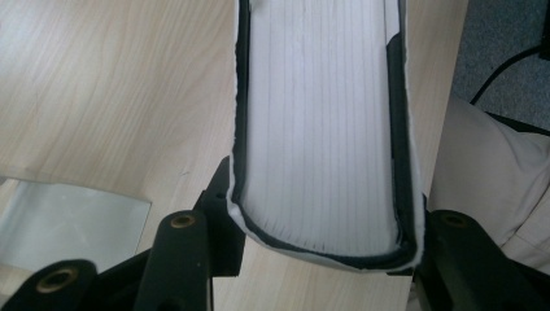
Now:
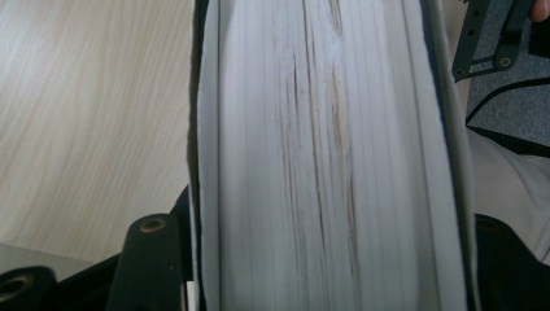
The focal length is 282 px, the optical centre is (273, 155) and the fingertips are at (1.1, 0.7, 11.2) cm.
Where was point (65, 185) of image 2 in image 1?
[86, 123]
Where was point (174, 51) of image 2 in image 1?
[189, 12]
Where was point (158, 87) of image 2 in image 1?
[173, 42]
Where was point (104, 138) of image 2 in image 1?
[122, 84]
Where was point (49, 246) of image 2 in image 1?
[70, 173]
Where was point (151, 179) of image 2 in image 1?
[161, 121]
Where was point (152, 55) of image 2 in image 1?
[169, 15]
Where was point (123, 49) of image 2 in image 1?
[144, 10]
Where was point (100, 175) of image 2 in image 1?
[117, 115]
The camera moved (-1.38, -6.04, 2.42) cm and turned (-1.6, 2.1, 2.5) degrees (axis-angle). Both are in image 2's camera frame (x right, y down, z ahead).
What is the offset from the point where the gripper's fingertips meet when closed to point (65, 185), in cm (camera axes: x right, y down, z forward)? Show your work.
Same point in image 1: (86, 123)
Lens distortion: small
Without the rotation = (86, 123) rotated by (1.6, -2.1, -2.5) degrees = (69, 123)
Parallax in y = 123 - 185 = -62 px
Pixels from centre = 123 - 155 = -32 px
Depth = (focal length * move down - pixels from centre * move ahead) / parallax = (282 * (-6.04) - (-32) * 2.42) / (-62) = (-1703.28 - (-77.44)) / (-62) = -1625.84 / (-62) = 26.2 cm
Right of the camera ≈ -19.6 cm
Down from the camera ≈ 2.9 cm
Offset = (right, down, depth) - fingertips = (-19.6, 2.9, 26.2) - (1.1, 0.7, 11.2) = (-20.7, 2.2, 15.0) cm
Between the fingers? no
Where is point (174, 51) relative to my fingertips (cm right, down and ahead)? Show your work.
Same point in image 1: (189, 12)
Lens distortion: small
Without the rotation = (189, 12) rotated by (1.6, -2.1, -2.5) degrees = (170, 4)
Parallax in y = 4 - 51 = -47 px
Pixels from centre = 4 - 155 = -151 px
Depth = (focal length * move down - pixels from centre * move ahead) / parallax = (282 * (-6.04) - (-151) * 2.42) / (-47) = (-1703.28 - (-365.42)) / (-47) = -1337.86 / (-47) = 28.5 cm
Right of the camera = (x - centre x) * depth / focal length = (174 - 273) * 28.5 / 282 = -10.0 cm
Down from the camera = (y - centre y) * depth / focal length = (51 - 155) * 28.5 / 282 = -10.5 cm
Offset = (right, down, depth) - fingertips = (-10.0, -10.5, 28.5) - (1.1, 0.7, 11.2) = (-11.1, -11.2, 17.3) cm
Between the fingers? no
